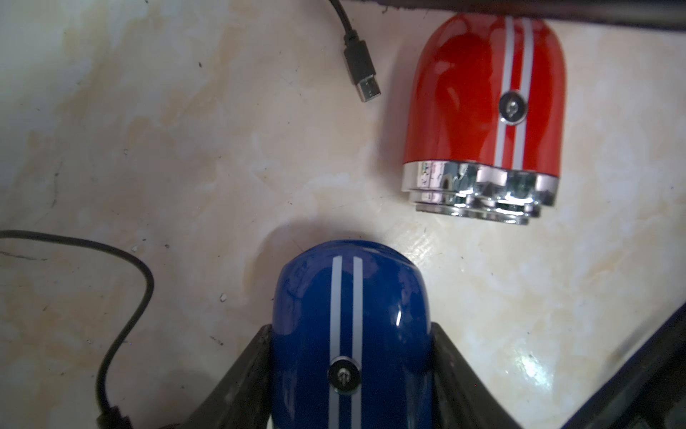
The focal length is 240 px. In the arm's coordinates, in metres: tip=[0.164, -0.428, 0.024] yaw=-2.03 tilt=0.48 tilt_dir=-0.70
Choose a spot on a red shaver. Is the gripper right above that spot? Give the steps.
Red shaver: pixel (475, 104)
Where the gripper would land: (345, 342)
Offset right in the image ≈ 0.040 m
Offset up in the image ≈ 0.081 m
Image right, in the arm's axes = (cos(yaw), sin(yaw)) = (cos(-2.03), sin(-2.03)) = (-0.443, -0.896)
Image up, in the arm's axes = (-sin(yaw), cos(yaw)) = (0.896, -0.443)
Move = offset right × image right + offset up × image up = 0.040 × (-0.443, -0.896) + 0.081 × (0.896, -0.443) = (0.055, -0.072) m
New position = tip + move = (0.164, -0.428) + (0.055, -0.072) = (0.219, -0.500) m
Length of the move = √(0.055² + (-0.072)²) = 0.091 m
Lined up (within 0.02 m)? 0.091 ≥ 0.02, so no
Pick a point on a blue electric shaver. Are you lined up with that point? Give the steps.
Blue electric shaver: pixel (349, 297)
Where the gripper would land: (345, 342)
Offset right in the image ≈ -0.002 m
Offset up in the image ≈ 0.027 m
Image right, in the arm's axes = (cos(yaw), sin(yaw)) = (cos(-2.03), sin(-2.03)) = (-0.443, -0.896)
Image up, in the arm's axes = (-sin(yaw), cos(yaw)) = (0.896, -0.443)
Move = offset right × image right + offset up × image up = -0.002 × (-0.443, -0.896) + 0.027 × (0.896, -0.443) = (0.025, -0.010) m
New position = tip + move = (0.164, -0.428) + (0.025, -0.010) = (0.189, -0.438) m
Length of the move = √(0.025² + (-0.010)²) = 0.027 m
Lined up (within 0.02 m)? 0.027 ≥ 0.02, so no
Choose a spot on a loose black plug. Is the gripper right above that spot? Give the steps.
Loose black plug: pixel (362, 71)
Where the gripper would land: (345, 342)
Offset right in the image ≈ 0.009 m
Offset up in the image ≈ 0.105 m
Image right, in the arm's axes = (cos(yaw), sin(yaw)) = (cos(-2.03), sin(-2.03)) = (-0.443, -0.896)
Image up, in the arm's axes = (-sin(yaw), cos(yaw)) = (0.896, -0.443)
Move = offset right × image right + offset up × image up = 0.009 × (-0.443, -0.896) + 0.105 × (0.896, -0.443) = (0.090, -0.055) m
New position = tip + move = (0.164, -0.428) + (0.090, -0.055) = (0.254, -0.483) m
Length of the move = √(0.090² + (-0.055)²) = 0.105 m
Lined up (within 0.02 m)? 0.105 ≥ 0.02, so no
